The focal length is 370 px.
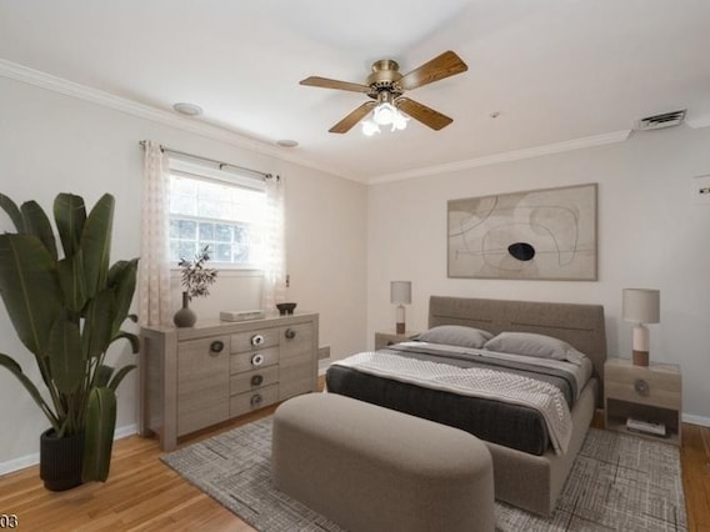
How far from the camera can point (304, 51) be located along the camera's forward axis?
222cm

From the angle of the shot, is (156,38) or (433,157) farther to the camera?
(433,157)

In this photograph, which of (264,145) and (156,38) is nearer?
(156,38)

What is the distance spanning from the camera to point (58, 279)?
2.08m

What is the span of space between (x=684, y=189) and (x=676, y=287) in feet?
2.81

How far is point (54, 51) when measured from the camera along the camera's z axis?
2239 mm

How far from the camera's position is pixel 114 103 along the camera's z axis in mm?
2834

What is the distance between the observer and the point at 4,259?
191cm

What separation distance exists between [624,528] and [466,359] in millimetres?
1410

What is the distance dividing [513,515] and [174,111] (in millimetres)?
3677

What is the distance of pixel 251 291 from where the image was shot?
3.86 meters

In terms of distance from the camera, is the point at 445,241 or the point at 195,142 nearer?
the point at 195,142

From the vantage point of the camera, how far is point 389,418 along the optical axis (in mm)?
2024

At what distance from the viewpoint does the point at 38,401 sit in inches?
86.4

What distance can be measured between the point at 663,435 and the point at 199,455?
349cm

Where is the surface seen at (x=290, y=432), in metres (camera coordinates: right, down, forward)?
(-0.37, 0.95, 2.11)

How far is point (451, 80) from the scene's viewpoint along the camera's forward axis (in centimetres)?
254

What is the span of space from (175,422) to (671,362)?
4.14 m

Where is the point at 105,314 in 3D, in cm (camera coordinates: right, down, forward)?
(-149, 29, 220)

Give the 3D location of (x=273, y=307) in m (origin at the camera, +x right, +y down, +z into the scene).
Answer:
(-0.87, 0.44, 3.92)

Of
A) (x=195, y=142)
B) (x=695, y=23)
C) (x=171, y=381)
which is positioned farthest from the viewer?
(x=195, y=142)

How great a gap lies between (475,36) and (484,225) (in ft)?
8.15

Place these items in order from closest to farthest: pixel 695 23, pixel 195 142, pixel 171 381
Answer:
pixel 695 23 → pixel 171 381 → pixel 195 142
